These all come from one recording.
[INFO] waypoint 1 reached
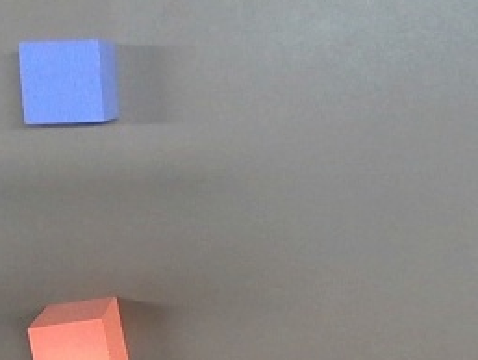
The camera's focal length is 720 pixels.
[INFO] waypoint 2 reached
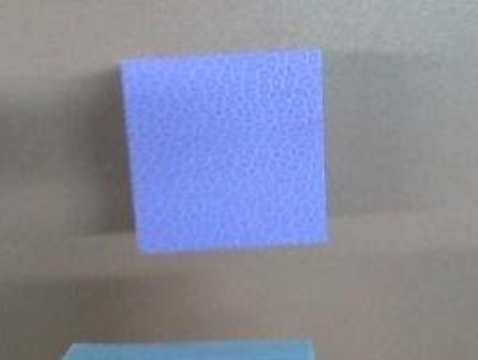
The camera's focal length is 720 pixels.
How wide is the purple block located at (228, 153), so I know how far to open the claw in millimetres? 57 millimeters
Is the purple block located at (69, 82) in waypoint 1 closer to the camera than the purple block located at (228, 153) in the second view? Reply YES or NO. NO
